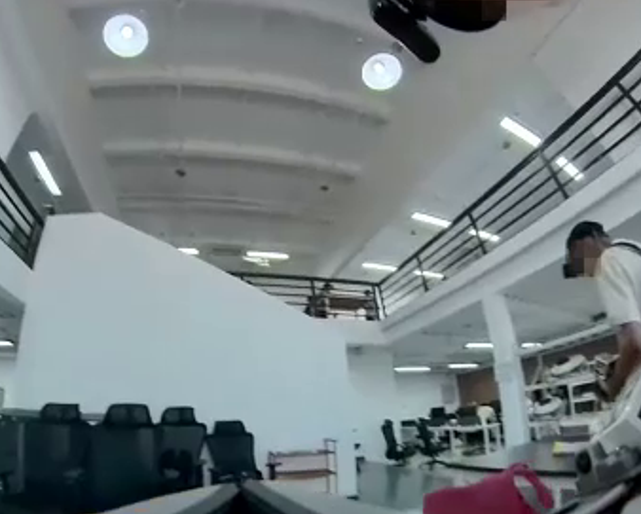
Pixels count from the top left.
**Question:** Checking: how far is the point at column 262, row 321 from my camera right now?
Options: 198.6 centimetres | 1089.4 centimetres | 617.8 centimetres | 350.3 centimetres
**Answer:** 350.3 centimetres

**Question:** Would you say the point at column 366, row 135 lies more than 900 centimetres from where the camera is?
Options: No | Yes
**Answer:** No

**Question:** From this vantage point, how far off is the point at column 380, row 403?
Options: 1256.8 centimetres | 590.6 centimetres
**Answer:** 590.6 centimetres

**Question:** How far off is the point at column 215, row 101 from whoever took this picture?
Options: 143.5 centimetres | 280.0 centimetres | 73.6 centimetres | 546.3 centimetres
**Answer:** 546.3 centimetres

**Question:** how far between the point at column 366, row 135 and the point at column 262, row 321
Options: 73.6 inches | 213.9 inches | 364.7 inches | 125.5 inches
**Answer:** 213.9 inches

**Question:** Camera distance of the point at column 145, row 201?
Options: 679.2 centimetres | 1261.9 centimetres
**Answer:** 679.2 centimetres

